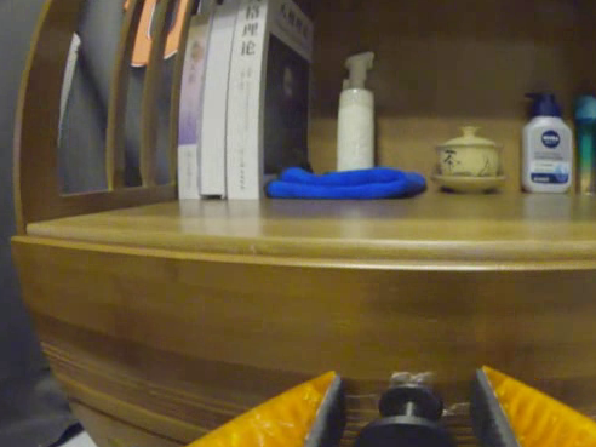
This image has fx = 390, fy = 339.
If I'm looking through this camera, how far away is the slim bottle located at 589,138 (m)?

0.417 m

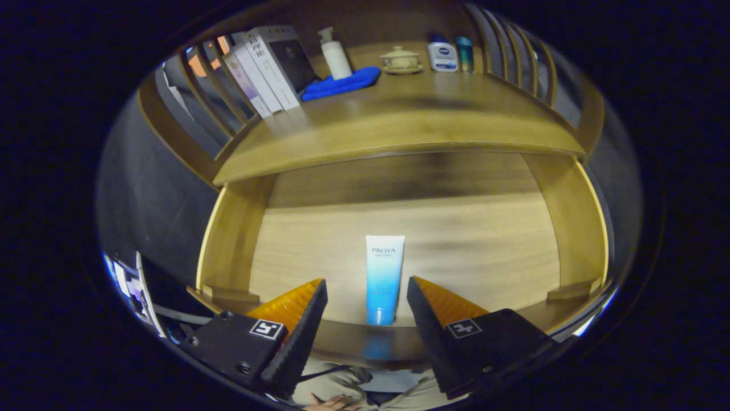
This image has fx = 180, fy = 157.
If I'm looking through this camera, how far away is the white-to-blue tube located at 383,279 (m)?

0.204 m

